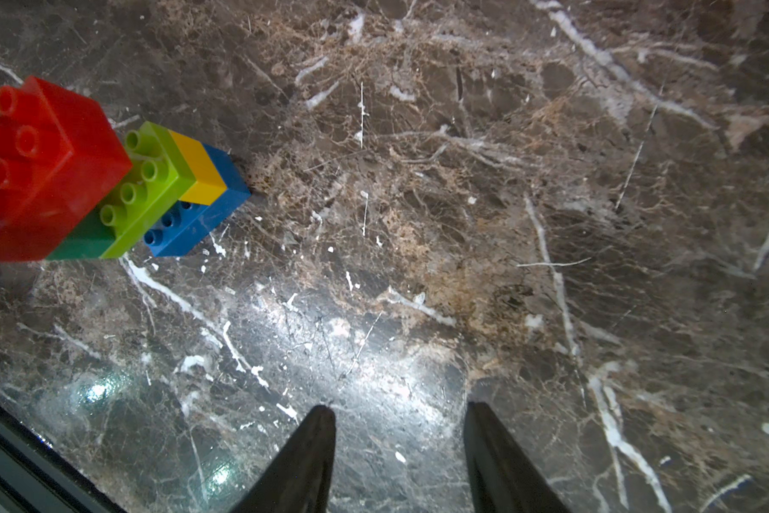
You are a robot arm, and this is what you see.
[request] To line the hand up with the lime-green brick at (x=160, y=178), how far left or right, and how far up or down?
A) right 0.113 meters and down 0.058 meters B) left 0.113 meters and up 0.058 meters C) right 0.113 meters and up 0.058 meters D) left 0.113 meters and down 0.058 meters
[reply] B) left 0.113 meters and up 0.058 meters
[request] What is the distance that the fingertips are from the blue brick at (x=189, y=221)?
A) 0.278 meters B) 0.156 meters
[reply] B) 0.156 meters
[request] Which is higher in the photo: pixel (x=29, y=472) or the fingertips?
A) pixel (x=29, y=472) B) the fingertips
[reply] B) the fingertips
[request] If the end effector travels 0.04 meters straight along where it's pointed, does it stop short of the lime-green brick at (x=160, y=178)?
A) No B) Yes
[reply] B) Yes
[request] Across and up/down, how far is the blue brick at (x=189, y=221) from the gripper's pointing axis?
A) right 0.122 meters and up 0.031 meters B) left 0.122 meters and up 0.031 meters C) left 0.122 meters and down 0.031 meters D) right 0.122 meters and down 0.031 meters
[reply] B) left 0.122 meters and up 0.031 meters
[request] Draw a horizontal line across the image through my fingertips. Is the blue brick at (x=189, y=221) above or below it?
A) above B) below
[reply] A) above
